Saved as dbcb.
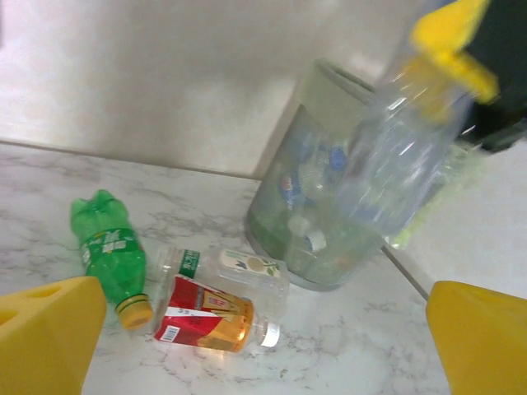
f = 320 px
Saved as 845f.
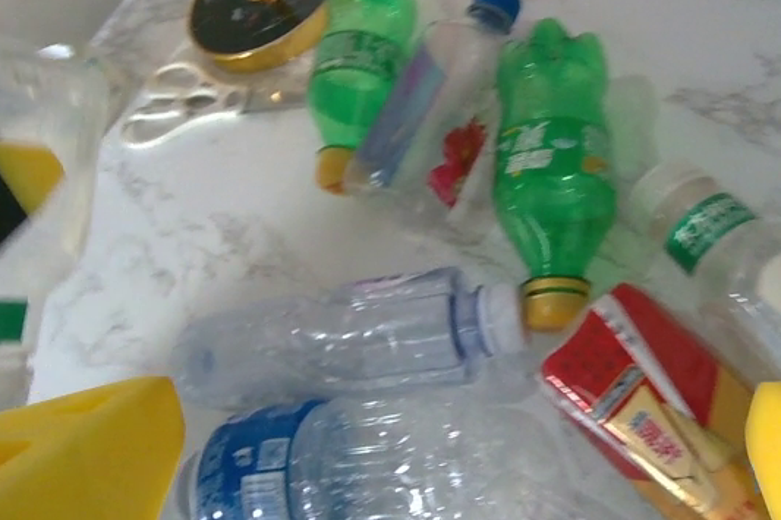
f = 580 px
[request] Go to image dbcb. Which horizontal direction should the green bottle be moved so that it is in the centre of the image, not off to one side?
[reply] right
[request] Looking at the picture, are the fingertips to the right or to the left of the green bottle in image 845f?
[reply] left
